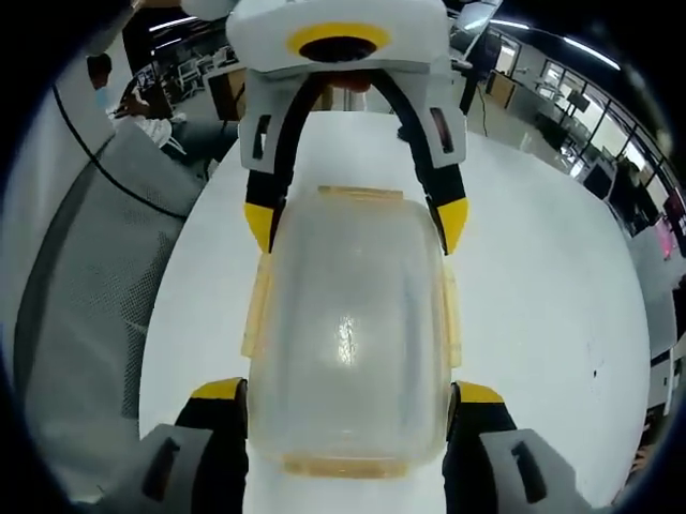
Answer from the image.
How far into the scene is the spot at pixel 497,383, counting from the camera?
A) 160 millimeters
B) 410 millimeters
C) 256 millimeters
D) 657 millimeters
A) 160 millimeters
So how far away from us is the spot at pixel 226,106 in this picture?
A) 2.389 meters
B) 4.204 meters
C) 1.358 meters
C) 1.358 meters
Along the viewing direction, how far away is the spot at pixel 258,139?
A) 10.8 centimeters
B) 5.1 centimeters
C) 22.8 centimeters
A) 10.8 centimeters
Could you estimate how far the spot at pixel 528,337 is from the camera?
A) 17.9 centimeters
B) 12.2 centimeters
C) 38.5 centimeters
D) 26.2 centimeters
A) 17.9 centimeters
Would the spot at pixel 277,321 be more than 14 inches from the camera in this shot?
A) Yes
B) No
B) No
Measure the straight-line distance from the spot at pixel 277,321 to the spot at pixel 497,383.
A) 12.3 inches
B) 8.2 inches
B) 8.2 inches
